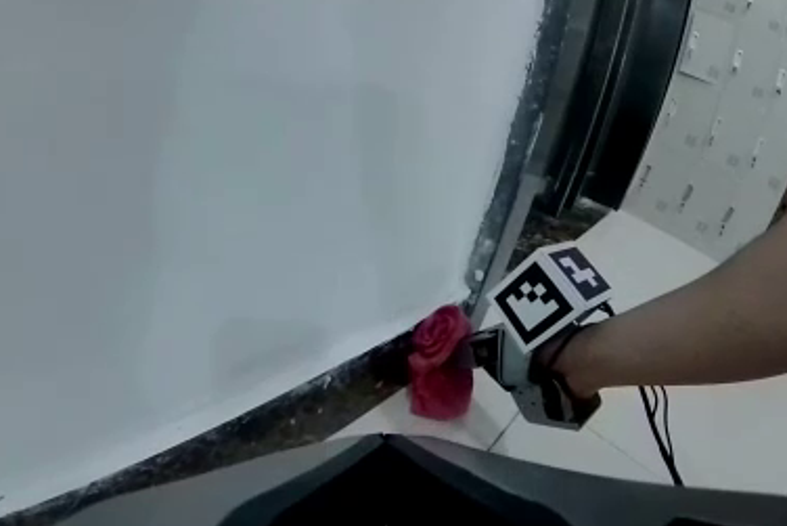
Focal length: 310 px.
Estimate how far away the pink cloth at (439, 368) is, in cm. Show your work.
Actual size ≈ 13.1 cm
Opposite edges: (437, 309), (442, 420)
Size in the image = sqrt((442 - 437)^2 + (420 - 309)^2) = 111 px
Depth = focal length * actual size / size in the image = 310 * 13.1 / 111 = 36.6 cm
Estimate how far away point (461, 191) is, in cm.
32.3
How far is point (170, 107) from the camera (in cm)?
12.4
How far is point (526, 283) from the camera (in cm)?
25.4
